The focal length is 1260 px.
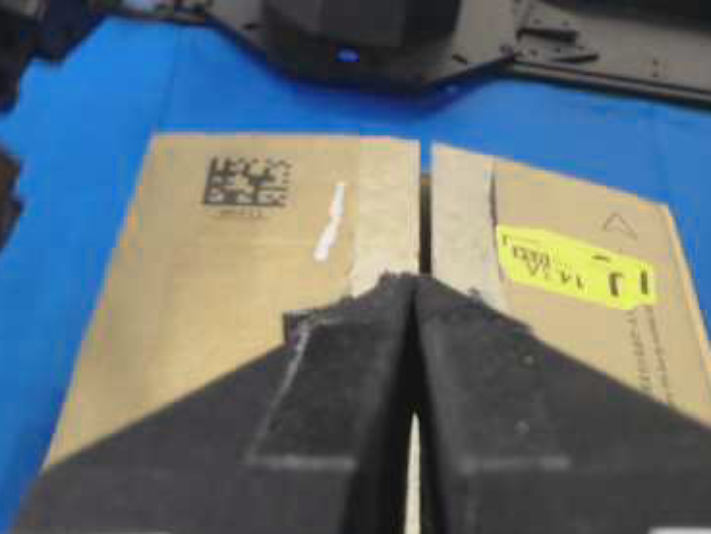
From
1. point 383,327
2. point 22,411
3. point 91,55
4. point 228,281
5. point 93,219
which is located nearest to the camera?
point 383,327

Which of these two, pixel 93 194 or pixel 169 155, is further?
pixel 93 194

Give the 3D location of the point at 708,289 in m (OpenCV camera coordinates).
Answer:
(0.184, 0.012, 0.648)

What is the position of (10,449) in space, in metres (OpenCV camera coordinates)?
(-0.133, 0.070, 0.491)

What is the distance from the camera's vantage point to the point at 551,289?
1.430 feet

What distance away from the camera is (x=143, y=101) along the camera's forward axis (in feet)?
2.330

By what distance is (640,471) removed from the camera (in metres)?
0.084

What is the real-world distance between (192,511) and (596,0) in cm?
88.5

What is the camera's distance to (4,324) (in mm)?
547

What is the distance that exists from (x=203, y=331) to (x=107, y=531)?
31.1 centimetres

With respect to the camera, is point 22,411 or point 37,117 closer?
point 22,411

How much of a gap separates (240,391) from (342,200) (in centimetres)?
34.1

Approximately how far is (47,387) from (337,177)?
0.156m

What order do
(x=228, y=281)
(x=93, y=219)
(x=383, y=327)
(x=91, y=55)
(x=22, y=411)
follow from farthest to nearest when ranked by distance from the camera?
(x=91, y=55)
(x=93, y=219)
(x=22, y=411)
(x=228, y=281)
(x=383, y=327)

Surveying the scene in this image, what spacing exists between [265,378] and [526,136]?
0.643 m

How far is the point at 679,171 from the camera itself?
29.17 inches

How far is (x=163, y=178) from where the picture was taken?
460 mm

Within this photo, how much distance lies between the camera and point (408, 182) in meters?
0.462

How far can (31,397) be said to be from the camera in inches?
20.26

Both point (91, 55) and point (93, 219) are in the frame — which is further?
point (91, 55)

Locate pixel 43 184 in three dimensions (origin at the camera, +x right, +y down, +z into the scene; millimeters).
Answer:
(-155, -41, 633)

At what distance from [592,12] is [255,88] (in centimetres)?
29.7

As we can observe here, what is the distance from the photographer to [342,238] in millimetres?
436
